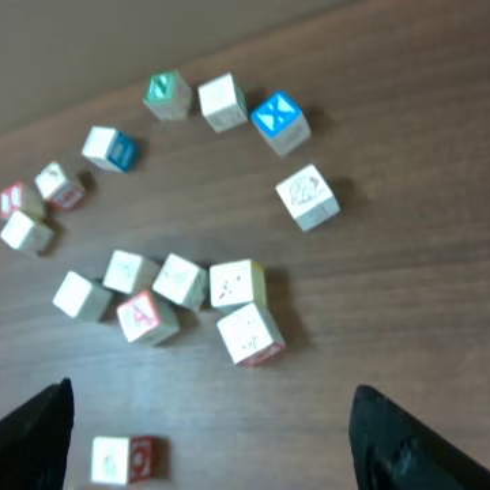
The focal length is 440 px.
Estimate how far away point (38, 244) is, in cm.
42.8
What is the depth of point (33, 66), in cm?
43.1
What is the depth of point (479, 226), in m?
0.274
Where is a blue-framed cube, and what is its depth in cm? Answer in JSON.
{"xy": [110, 147], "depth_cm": 40.0}
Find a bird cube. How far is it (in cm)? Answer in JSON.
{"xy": [304, 191], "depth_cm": 30.1}
